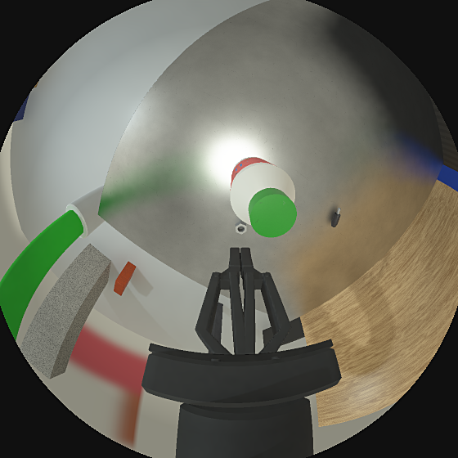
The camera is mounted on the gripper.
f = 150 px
Input: How should I move, left or right, to get my gripper in line with the plug located at (335, 217)?
Output: I'm going with right.
Input: Which direction, left or right, aligns the end effector with the bottle located at (266, 203)?
Output: Pretty sure it's right.
Input: The gripper must shift which way to line up with point (326, 197), left or right?
Output: From what I can see, right.
Input: After a 100 millimeters push forward along its pointing axis, is the end effector still shy of the plug located at (335, 217)? Answer yes or no.
Output: no
